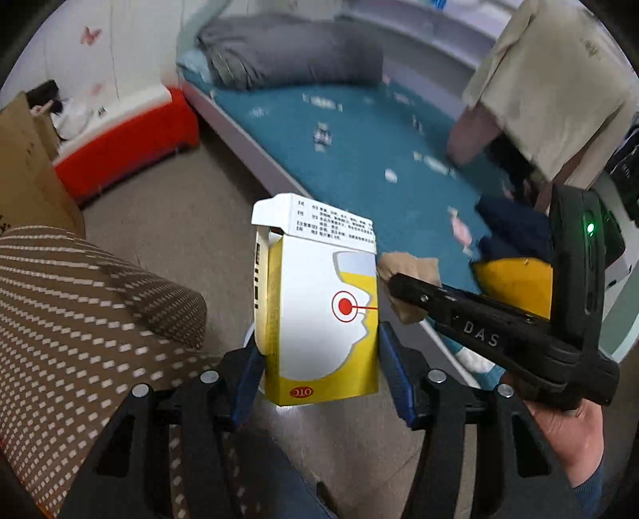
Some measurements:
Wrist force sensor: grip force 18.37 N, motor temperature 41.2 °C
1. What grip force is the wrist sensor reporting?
18.37 N
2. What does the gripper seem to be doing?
It is holding up a small carton between its two jaws.
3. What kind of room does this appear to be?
A bedroom
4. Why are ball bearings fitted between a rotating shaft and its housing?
They reduce friction by letting the parts roll instead of slide against each other.
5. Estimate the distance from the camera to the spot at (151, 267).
81.6 centimeters
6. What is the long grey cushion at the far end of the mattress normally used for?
Sleeping
